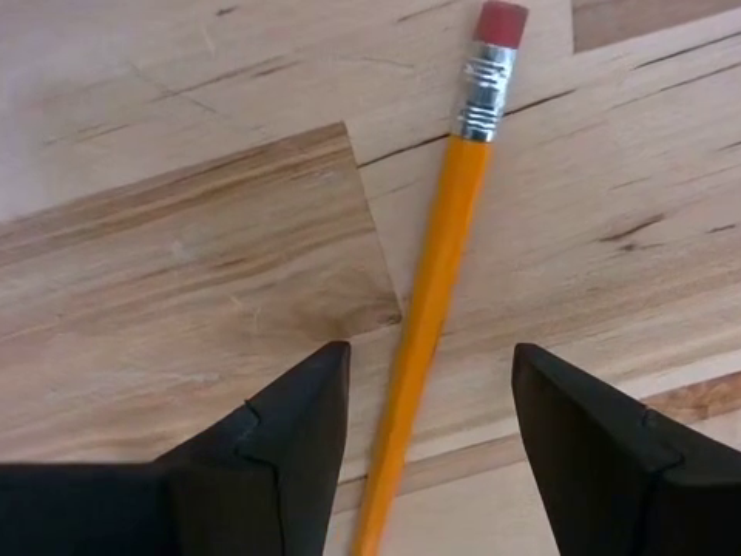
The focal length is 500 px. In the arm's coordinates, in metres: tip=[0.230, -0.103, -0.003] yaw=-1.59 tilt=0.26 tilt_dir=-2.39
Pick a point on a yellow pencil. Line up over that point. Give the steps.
Yellow pencil: at (439, 267)
Spot straight below the gripper: (437, 366)
Gap right in the picture: about -0.001 m
Gap up in the picture: about 0.026 m
Picture right, in the arm's axes = (cos(yaw), sin(yaw)) = (cos(-1.59), sin(-1.59)) = (-0.019, -1.000)
Picture up, in the arm's axes = (-sin(yaw), cos(yaw)) = (1.000, -0.019)
Move = gap right * picture right + gap up * picture up = -0.001 * (-0.019, -1.000) + 0.026 * (1.000, -0.019) = (0.026, 0.001) m
Target = tip + move = (0.230, -0.103) + (0.026, 0.001) = (0.256, -0.102) m
Length of the move = sqrt(0.026^2 + 0.001^2) = 0.026 m
Lined up to begin with (within 0.02 m)? 0.026 >= 0.02, so no
